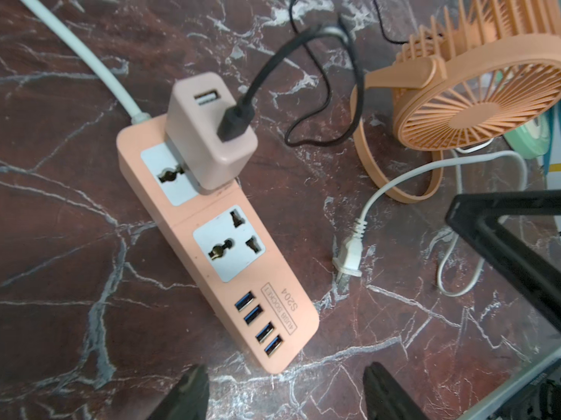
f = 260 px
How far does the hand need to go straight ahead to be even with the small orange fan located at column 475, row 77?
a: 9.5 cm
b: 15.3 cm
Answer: b
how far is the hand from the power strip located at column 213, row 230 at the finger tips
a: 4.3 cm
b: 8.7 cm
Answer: b
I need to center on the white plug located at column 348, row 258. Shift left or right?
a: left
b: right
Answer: b
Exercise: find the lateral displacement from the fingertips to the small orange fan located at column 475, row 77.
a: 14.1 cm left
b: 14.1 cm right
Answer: b
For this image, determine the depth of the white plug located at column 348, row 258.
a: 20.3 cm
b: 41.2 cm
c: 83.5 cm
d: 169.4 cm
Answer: a
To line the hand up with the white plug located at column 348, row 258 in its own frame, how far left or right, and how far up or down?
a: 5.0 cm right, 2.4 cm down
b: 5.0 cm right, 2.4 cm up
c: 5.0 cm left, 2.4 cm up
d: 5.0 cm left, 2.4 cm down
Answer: a
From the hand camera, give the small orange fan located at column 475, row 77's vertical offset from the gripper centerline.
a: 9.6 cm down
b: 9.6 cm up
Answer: b
